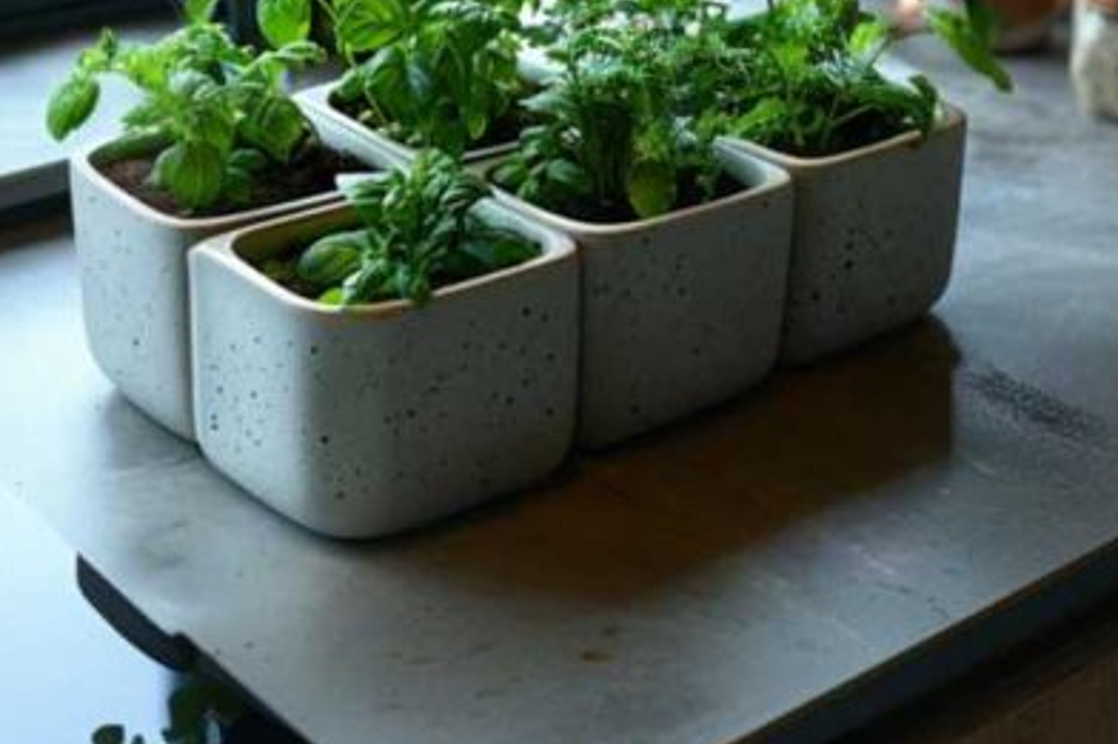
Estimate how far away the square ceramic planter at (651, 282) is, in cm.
149.4
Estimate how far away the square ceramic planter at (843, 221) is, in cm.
158.6
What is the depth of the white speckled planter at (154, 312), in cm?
147.2
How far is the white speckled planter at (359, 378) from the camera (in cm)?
139.3
